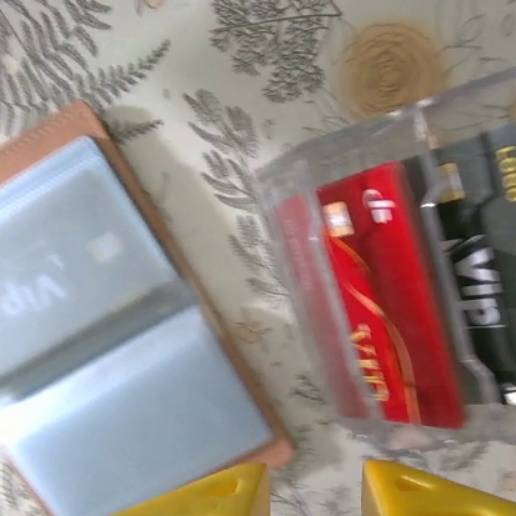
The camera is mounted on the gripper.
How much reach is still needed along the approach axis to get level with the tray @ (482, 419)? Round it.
0.05 m
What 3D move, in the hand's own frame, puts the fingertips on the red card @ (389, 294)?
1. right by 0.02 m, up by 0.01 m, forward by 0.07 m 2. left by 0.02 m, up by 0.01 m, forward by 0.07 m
1
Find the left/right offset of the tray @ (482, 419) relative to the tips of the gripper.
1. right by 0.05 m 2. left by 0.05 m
1
